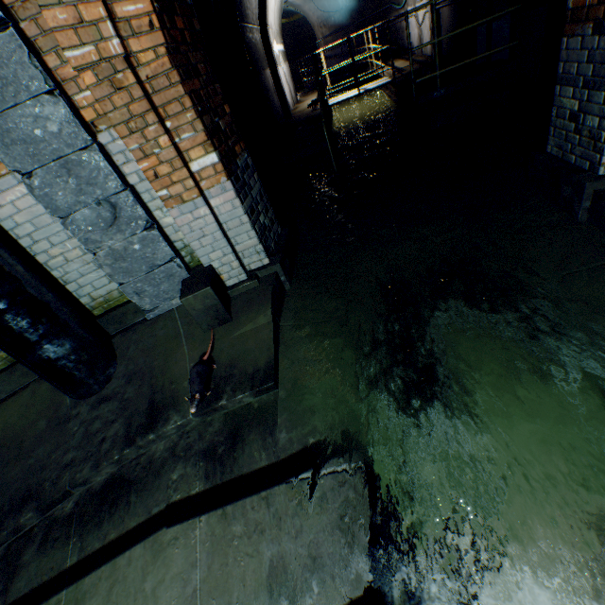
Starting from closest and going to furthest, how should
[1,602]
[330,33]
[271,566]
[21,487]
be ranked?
[271,566] < [1,602] < [21,487] < [330,33]

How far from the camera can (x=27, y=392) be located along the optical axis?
315 centimetres

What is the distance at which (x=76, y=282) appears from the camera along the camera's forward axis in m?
3.12

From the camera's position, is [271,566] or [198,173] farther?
[198,173]

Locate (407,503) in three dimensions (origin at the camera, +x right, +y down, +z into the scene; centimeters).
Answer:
(68, 130, 196)

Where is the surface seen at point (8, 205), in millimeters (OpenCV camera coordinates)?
(-2565, -844, 2635)

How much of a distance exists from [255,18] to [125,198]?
8.02 metres

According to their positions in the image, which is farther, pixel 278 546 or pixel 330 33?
pixel 330 33

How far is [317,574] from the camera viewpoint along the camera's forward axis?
1624 millimetres

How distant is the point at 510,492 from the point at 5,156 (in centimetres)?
424

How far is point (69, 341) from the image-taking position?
2809mm

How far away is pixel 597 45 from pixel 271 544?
14.3 feet

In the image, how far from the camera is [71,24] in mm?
2090

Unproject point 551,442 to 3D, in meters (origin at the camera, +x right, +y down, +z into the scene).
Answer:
(1.54, 0.87, 1.88)

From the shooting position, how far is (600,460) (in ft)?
5.76

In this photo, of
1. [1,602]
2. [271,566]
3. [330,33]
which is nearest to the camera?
[271,566]

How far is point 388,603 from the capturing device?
4.89 feet

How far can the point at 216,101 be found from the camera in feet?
10.0

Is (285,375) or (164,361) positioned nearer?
(285,375)

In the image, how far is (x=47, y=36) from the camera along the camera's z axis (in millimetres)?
2197

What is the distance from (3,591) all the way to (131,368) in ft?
5.66

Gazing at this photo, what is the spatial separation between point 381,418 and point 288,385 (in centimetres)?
81

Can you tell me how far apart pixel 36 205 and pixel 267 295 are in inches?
87.6
